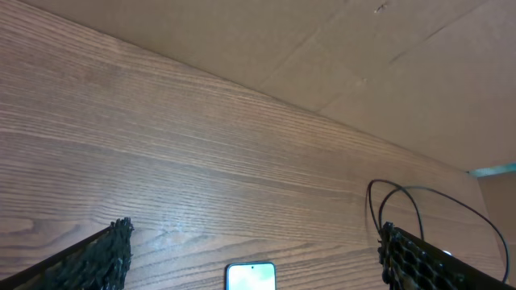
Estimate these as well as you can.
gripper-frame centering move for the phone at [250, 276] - 0.4 inches left, 9.5 inches down.
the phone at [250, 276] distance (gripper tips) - 11.6 inches.
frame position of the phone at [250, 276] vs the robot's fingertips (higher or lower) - Lower.
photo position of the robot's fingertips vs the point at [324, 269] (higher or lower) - Higher.
